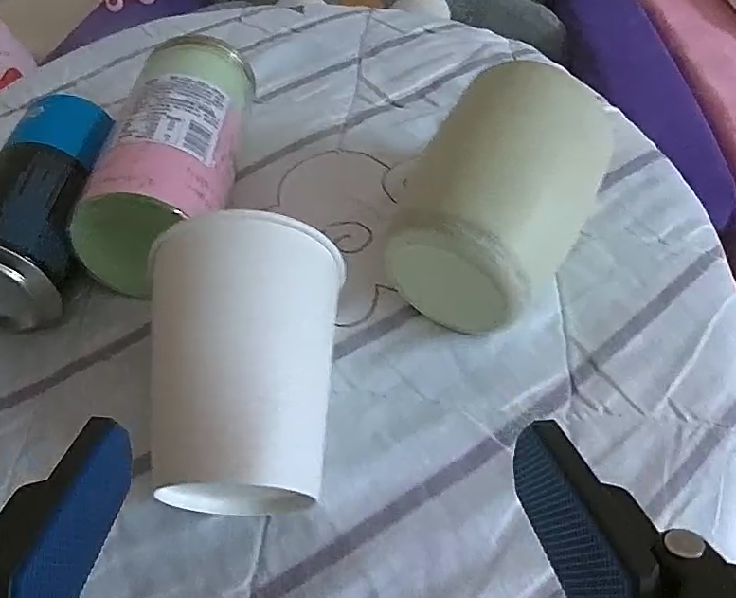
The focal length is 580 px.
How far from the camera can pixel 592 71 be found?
0.661 metres

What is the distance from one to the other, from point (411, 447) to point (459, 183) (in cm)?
9.7

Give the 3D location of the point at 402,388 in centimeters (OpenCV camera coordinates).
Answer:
(1.3, 3.4, 22.5)

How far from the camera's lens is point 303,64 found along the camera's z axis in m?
0.378

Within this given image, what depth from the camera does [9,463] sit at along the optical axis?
203 millimetres

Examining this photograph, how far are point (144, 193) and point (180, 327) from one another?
0.224 ft

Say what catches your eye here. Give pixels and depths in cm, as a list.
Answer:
- white paper cup (242, 375): 16.8 cm

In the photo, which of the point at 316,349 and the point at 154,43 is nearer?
the point at 316,349

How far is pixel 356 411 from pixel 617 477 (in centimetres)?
10.2

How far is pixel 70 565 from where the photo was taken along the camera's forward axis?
79 mm

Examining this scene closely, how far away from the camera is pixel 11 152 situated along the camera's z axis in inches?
9.38

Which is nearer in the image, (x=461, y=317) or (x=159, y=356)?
(x=159, y=356)

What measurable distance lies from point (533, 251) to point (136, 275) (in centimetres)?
16.8

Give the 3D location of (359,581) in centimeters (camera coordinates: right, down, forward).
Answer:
(-0.1, 9.3, 17.8)

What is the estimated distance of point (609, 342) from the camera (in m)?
0.234

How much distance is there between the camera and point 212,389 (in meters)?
0.166

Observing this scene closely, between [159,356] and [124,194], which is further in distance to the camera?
[124,194]

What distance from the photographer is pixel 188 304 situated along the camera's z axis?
0.179m
